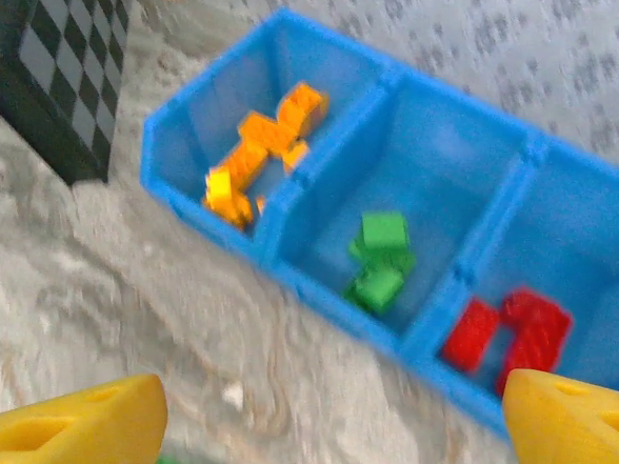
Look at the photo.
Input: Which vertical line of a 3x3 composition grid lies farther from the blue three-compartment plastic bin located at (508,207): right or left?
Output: left
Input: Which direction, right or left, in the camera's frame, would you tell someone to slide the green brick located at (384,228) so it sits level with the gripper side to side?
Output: left
